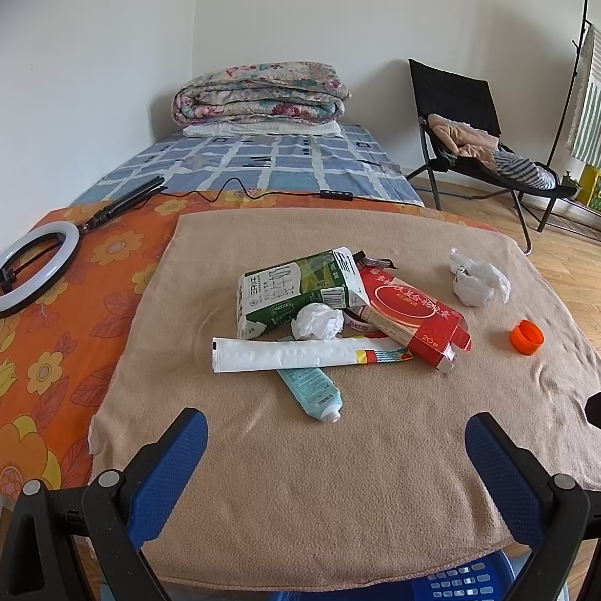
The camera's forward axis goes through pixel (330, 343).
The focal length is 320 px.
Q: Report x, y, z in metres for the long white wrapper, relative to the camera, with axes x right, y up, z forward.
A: (-0.033, -0.028, 0.288)
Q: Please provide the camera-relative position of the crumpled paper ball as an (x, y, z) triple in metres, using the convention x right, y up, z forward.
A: (-0.015, 0.001, 0.283)
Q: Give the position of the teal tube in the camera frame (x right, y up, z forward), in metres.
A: (-0.016, -0.058, 0.281)
